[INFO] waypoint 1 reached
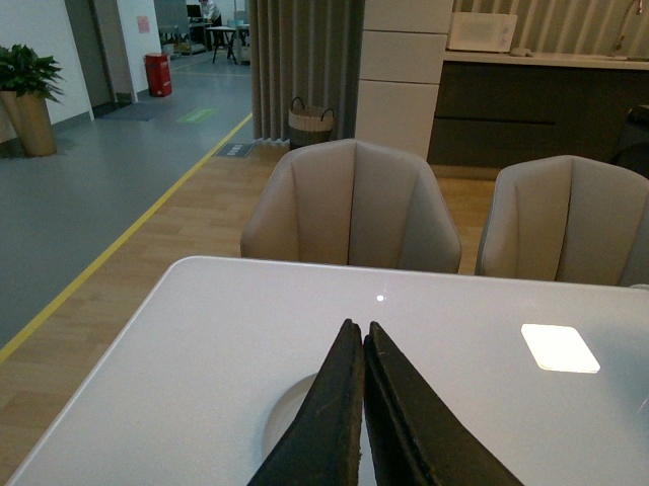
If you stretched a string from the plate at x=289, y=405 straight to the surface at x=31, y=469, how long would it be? 285 millimetres
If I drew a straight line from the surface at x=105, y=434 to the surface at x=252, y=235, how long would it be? 460 millimetres
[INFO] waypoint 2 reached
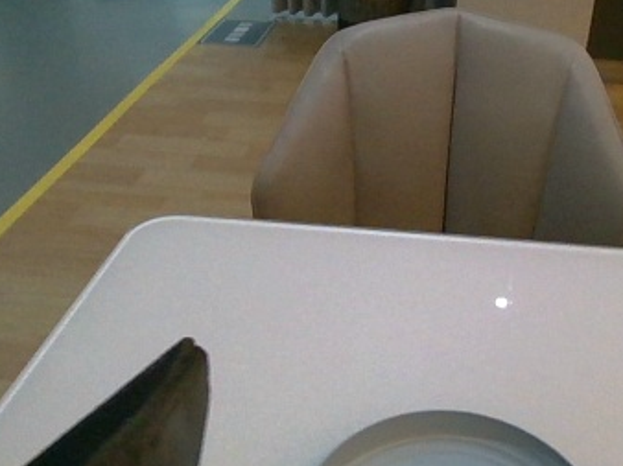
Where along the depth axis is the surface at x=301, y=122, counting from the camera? 878 millimetres
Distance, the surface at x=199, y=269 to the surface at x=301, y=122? 218 millimetres
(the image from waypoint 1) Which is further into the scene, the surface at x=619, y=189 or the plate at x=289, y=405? the surface at x=619, y=189
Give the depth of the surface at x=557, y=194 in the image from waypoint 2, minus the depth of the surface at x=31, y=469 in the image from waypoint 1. 425 millimetres
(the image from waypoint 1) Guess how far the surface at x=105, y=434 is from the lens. 476 millimetres
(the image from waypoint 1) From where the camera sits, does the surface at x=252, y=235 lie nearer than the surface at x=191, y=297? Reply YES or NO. NO
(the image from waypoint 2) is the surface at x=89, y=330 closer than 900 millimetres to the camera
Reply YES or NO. YES
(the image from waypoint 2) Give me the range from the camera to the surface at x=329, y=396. 603 millimetres
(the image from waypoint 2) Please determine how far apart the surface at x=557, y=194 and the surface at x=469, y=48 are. 207 millimetres
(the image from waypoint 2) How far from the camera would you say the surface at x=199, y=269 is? 790 millimetres
